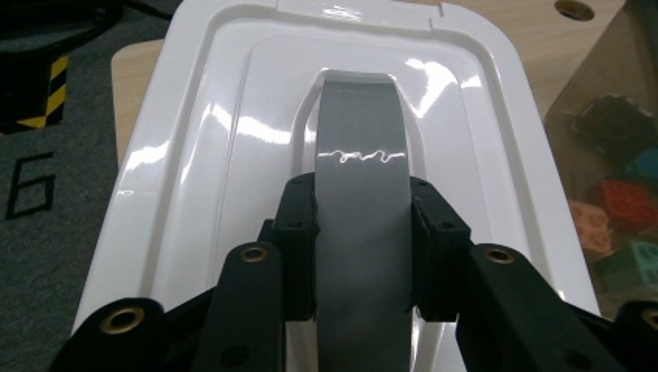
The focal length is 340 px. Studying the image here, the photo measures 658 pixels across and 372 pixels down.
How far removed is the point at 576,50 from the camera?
0.388 m

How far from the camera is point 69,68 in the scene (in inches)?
47.01

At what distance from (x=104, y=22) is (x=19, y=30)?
10.93 inches

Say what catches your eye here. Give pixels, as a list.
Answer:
- grey handle [363, 194]

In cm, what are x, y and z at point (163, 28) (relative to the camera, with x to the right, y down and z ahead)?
(-66.4, -63.4, 134.3)

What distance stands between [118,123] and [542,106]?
40.3cm

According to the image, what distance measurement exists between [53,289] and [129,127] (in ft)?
2.519

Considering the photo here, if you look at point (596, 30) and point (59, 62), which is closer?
point (596, 30)

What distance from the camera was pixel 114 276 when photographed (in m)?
0.095

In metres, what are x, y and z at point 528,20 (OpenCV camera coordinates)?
(0.247, -0.205, 0.414)

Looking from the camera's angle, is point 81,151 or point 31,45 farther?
point 31,45

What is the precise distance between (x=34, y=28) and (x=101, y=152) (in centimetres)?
67.9

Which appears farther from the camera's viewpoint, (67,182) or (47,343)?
(67,182)

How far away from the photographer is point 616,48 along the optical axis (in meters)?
0.225

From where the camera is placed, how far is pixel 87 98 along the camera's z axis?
44.38 inches

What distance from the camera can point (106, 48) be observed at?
1260 millimetres

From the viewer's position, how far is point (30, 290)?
798 millimetres

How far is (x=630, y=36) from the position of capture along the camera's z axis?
0.209 metres
